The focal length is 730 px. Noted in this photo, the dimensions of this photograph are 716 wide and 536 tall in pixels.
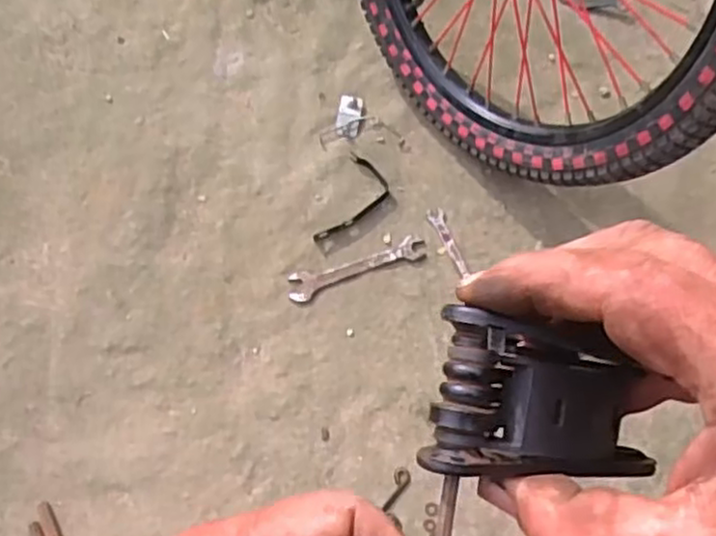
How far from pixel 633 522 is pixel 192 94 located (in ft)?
2.517

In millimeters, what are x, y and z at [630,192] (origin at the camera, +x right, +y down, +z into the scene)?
(298, -83, 802)

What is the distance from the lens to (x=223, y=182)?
2.670 feet

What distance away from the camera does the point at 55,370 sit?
2.409 ft

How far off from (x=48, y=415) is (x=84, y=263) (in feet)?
0.526

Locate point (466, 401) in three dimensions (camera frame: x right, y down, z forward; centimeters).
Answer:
(2.9, 3.6, 19.7)

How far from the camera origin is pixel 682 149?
601 millimetres

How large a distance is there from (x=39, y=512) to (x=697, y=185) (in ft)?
2.480

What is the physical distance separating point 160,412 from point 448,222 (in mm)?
356

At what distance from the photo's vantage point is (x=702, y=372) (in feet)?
0.541

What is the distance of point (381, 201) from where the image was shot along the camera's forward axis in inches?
31.68

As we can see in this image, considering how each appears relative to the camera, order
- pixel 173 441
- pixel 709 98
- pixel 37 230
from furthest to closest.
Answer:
pixel 37 230, pixel 173 441, pixel 709 98

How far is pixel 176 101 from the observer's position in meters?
0.849

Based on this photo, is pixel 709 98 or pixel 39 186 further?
pixel 39 186

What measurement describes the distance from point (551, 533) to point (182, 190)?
0.685 meters

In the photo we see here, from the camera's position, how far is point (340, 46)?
2.876 ft

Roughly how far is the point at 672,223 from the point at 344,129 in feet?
1.224

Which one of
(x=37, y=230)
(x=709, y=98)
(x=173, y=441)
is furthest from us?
(x=37, y=230)

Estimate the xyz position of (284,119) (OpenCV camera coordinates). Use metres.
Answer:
(-0.084, -0.171, 0.839)

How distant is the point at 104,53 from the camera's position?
87.1 cm

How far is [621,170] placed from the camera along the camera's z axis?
0.648 meters

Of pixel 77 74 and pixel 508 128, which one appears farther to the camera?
pixel 77 74
